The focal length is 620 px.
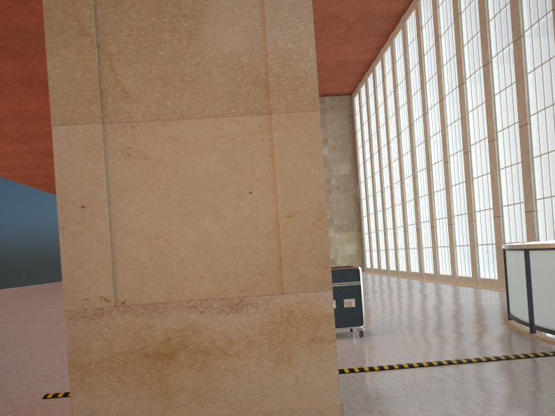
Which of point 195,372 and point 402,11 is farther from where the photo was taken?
point 402,11

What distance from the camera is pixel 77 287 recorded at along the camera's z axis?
6.90 meters

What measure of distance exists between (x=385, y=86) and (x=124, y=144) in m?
43.3

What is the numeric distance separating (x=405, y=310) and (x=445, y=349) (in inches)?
287

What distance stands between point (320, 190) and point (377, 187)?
47.3 meters

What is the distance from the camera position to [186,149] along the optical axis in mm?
7114

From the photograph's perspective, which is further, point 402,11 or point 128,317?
point 402,11

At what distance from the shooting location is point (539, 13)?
23814mm

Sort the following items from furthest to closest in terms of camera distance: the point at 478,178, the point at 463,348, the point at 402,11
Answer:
the point at 402,11
the point at 478,178
the point at 463,348

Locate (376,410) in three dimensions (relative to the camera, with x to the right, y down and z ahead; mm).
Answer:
(1166, 2374, 7097)

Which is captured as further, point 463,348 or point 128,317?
point 463,348

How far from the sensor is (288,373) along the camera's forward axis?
693 cm

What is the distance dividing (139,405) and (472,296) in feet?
53.5

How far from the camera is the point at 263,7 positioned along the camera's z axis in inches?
287

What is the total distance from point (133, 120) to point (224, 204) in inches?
55.0

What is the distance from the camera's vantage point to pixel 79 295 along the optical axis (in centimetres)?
690

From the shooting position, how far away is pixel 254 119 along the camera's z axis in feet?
23.6

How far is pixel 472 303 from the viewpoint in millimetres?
18540

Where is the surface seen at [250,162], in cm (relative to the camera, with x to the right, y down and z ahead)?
(-30, -51, 714)

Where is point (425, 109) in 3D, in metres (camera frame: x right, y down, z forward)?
(9.09, -5.99, 38.30)

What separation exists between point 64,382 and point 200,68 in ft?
20.2

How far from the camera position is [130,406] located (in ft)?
22.4

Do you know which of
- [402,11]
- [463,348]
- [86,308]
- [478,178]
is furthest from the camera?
[402,11]
